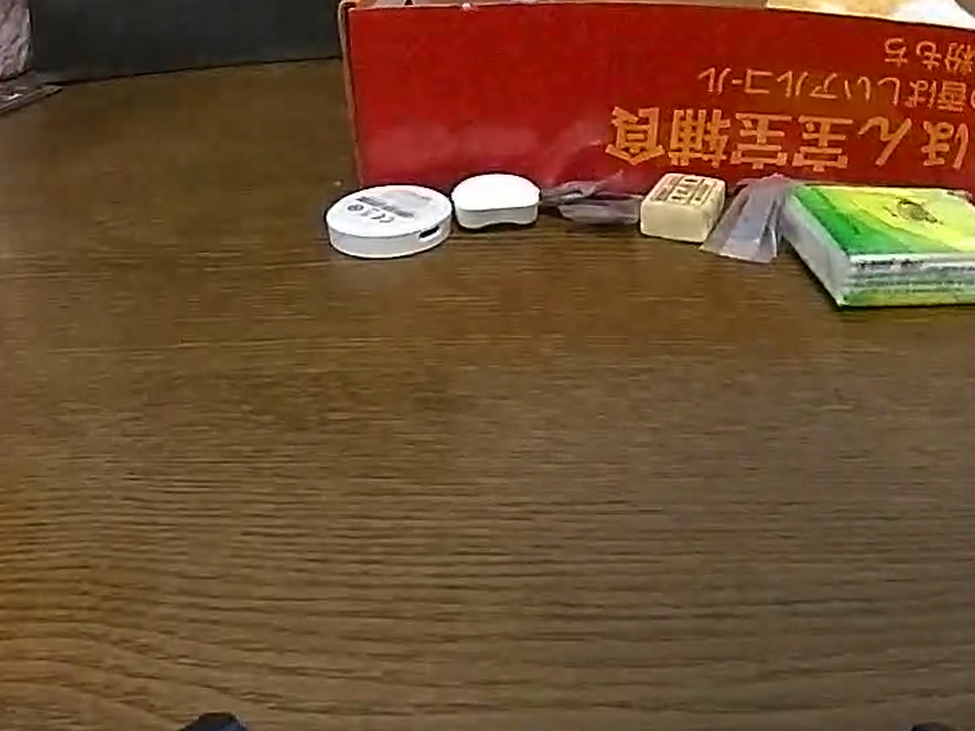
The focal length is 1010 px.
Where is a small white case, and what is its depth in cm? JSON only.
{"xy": [494, 200], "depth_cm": 31.5}
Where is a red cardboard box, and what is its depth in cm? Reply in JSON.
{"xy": [720, 135], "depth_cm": 33.2}
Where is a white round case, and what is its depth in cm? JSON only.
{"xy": [388, 218], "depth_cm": 31.0}
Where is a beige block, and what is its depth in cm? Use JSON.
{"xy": [684, 207], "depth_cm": 31.2}
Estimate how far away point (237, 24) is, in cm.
50.8
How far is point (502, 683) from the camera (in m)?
0.175
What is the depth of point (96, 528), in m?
0.205
